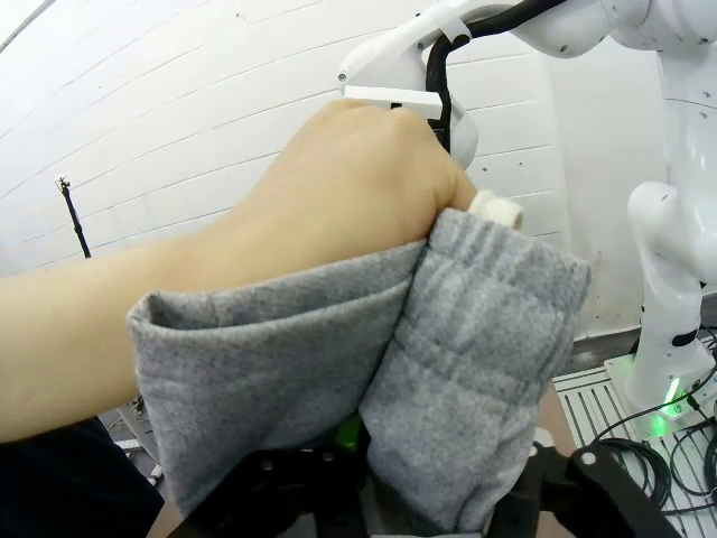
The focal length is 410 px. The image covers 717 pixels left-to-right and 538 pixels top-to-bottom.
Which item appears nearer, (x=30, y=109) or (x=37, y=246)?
(x=30, y=109)

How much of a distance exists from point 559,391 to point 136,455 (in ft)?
6.54

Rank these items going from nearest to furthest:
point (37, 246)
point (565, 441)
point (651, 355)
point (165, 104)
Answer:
point (565, 441) → point (651, 355) → point (165, 104) → point (37, 246)

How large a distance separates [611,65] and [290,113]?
1.40m

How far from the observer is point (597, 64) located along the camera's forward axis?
130.6 centimetres

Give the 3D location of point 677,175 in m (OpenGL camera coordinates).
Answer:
(0.438, 0.135, -0.418)

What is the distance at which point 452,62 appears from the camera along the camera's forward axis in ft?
4.78

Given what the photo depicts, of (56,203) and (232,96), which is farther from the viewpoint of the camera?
(56,203)

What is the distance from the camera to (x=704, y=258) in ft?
1.30

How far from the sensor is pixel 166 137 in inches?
67.67

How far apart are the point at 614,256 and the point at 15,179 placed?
3501mm

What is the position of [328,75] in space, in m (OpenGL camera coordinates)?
(-0.118, 0.829, -1.552)

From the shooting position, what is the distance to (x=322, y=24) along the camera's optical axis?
1.46m

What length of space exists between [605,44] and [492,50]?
505 mm

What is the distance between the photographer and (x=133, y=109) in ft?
5.51

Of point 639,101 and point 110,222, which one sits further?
point 110,222

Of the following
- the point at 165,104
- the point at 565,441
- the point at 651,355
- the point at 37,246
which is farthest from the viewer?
the point at 37,246

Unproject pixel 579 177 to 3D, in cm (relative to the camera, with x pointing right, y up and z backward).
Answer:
(96.2, 41.7, -153.4)

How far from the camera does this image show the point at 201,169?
5.755 feet

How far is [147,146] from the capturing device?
5.736ft

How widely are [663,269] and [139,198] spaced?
212.7 cm

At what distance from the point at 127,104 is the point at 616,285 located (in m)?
2.58

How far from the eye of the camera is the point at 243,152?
1703 mm
